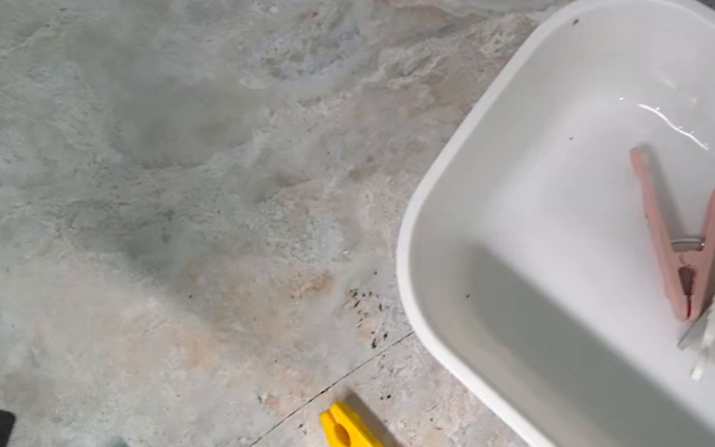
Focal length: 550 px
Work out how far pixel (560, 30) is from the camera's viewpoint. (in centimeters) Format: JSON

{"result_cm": 22.4}

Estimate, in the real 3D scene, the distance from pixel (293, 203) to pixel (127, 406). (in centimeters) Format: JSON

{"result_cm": 13.7}

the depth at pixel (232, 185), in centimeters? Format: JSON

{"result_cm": 33.1}

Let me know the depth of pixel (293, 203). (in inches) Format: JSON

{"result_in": 12.4}

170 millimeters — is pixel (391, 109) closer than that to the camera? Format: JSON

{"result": false}

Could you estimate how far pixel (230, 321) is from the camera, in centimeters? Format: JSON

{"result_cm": 31.0}

